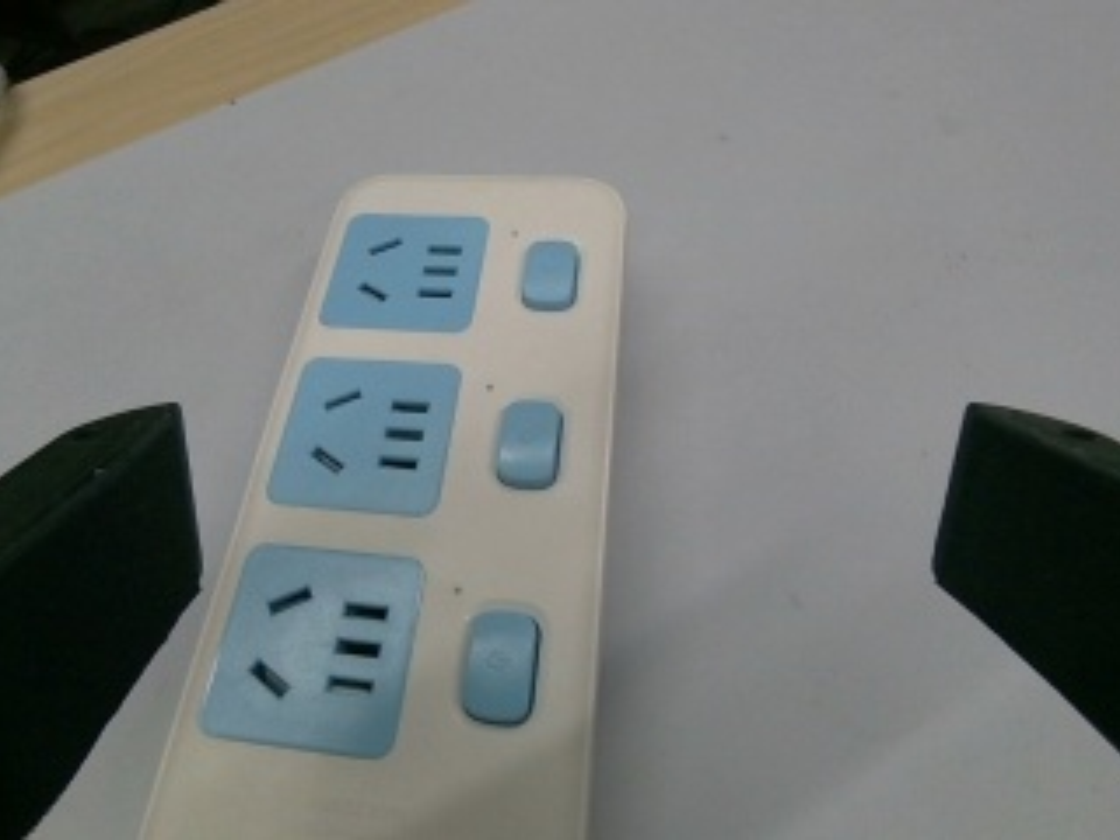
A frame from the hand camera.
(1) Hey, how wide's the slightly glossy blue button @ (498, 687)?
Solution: Approximately 11 millimetres.
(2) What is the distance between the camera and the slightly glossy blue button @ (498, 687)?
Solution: Approximately 123 millimetres.
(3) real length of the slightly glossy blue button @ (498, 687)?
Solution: Approximately 18 millimetres.
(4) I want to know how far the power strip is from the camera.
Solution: Approximately 124 millimetres.
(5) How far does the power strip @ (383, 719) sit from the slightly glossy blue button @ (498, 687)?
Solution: Approximately 20 millimetres.
